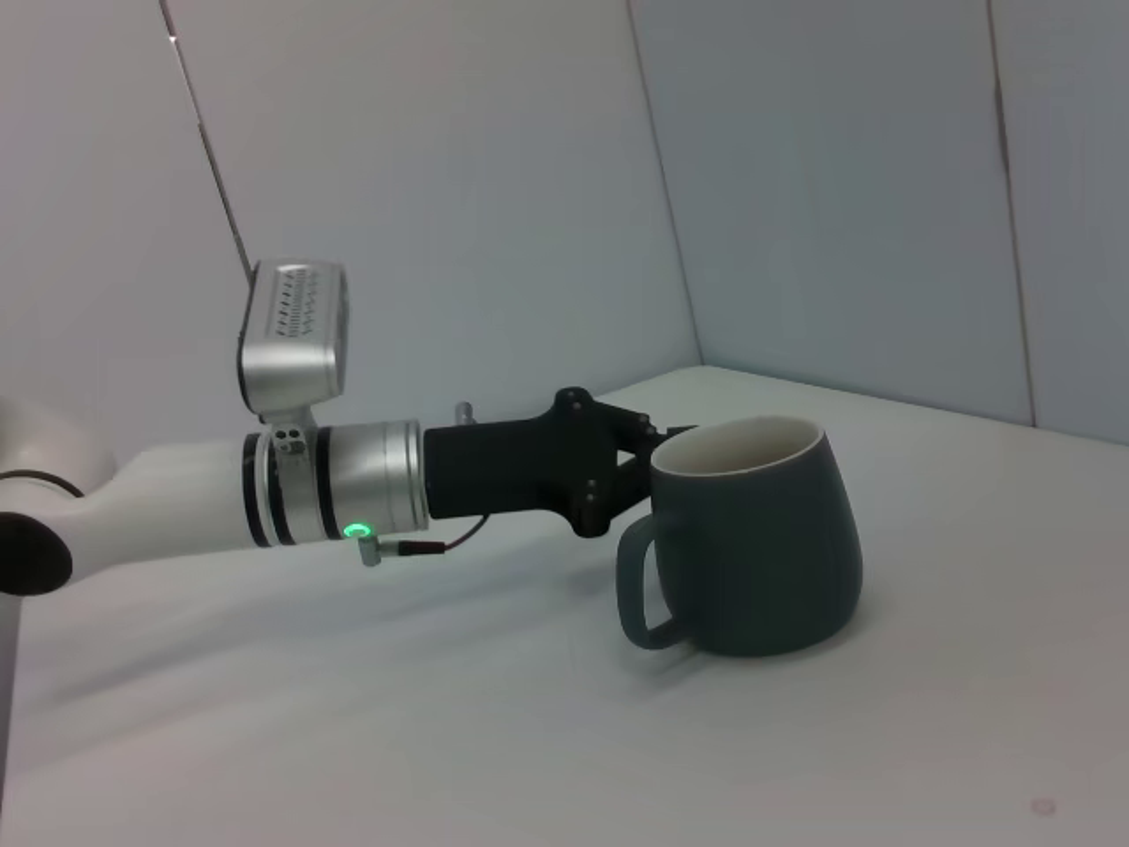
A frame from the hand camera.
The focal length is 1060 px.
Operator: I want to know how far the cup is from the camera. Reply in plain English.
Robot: Somewhere near 17.9 inches.
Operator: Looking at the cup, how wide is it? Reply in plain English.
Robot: 4.1 inches or so.
